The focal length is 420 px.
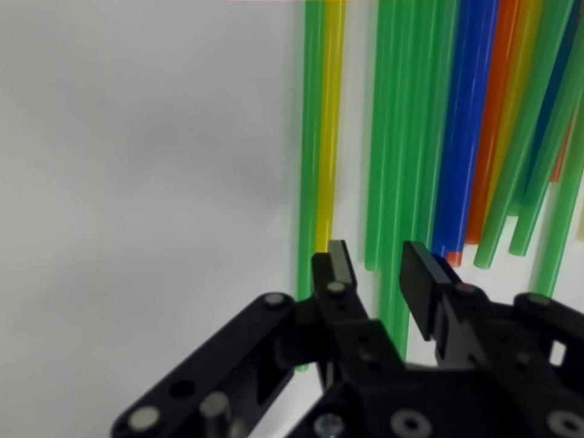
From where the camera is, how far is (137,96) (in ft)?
0.572

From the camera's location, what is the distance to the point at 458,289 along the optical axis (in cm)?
12.3

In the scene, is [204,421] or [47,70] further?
[47,70]

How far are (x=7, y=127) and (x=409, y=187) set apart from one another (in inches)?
6.96

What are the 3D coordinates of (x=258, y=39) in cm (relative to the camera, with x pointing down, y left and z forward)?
(-7.4, 1.4, 17.0)

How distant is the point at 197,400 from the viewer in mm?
83

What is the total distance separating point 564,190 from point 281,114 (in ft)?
0.472

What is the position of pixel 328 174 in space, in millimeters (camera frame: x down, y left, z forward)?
(-21, -17, 193)

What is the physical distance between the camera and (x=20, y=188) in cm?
18.4

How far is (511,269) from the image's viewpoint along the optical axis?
222mm

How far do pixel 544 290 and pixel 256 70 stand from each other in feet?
0.622

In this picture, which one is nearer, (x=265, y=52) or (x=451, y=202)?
(x=265, y=52)

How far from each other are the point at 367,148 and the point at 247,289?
0.301 feet

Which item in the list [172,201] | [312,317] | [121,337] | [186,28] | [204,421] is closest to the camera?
[204,421]

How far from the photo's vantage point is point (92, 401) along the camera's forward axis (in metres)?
0.229

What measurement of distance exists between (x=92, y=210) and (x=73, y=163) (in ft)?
0.074

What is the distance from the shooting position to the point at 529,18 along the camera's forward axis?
17.3 centimetres

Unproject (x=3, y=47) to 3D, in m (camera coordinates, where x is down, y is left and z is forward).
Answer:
(-0.067, 0.113, 0.163)

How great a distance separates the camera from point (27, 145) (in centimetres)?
17.7

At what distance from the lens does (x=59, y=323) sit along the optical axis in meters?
0.210

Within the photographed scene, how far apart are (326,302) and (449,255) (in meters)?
0.115

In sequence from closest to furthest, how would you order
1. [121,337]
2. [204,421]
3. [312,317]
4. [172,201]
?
[204,421] → [312,317] → [172,201] → [121,337]

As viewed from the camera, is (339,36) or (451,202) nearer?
(339,36)
